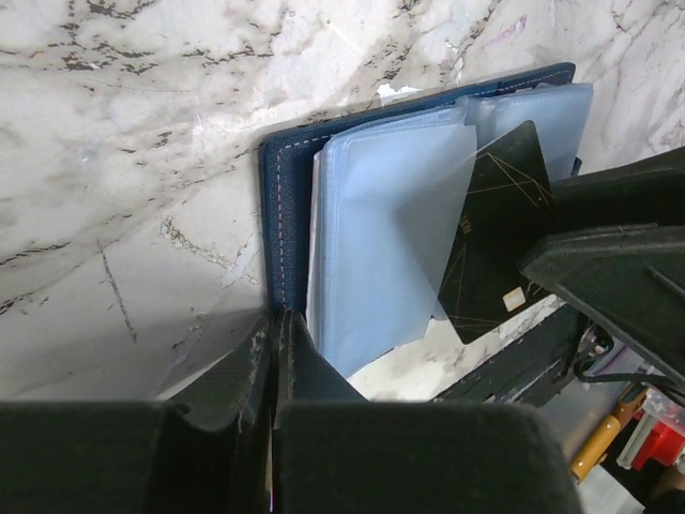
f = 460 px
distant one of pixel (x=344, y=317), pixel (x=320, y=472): pixel (x=344, y=317)
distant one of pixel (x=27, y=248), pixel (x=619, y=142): pixel (x=619, y=142)
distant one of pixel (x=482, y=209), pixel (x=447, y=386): pixel (x=447, y=386)
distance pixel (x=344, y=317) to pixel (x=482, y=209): 61 mm
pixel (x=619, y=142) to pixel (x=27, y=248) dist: 315 mm
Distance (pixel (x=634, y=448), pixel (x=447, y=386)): 1351 mm
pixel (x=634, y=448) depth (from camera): 1321 mm
